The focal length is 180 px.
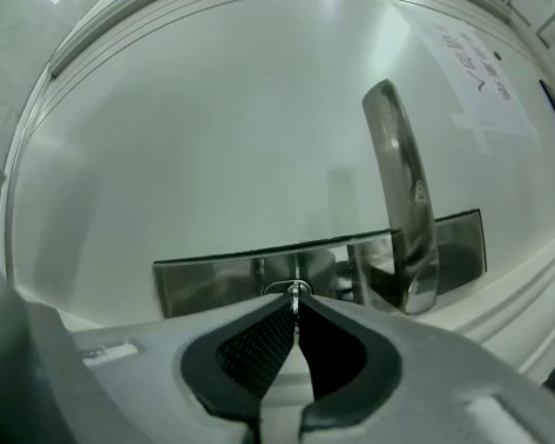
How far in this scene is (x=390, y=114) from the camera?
0.240 ft

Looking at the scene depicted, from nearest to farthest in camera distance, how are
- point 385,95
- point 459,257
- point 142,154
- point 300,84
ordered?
1. point 385,95
2. point 459,257
3. point 300,84
4. point 142,154

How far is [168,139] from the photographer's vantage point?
168mm

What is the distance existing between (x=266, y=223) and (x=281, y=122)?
9.4cm

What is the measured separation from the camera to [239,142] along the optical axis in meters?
0.15

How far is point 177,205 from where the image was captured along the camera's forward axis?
0.16 metres

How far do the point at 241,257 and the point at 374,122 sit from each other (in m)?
0.14

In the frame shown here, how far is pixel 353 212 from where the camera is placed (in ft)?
0.44

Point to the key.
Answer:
(297,287)

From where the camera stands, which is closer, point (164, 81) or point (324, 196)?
point (324, 196)

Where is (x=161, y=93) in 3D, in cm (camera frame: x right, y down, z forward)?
(-15.7, -16.2, 17.7)

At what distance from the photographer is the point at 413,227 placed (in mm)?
72

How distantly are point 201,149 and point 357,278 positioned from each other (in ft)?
0.59

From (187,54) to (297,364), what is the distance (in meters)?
0.38

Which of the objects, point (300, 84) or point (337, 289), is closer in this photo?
point (337, 289)

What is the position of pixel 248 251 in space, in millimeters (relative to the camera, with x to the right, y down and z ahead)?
(-24, 24, 146)

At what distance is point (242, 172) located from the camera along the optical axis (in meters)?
0.15

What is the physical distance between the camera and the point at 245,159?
15.2 cm
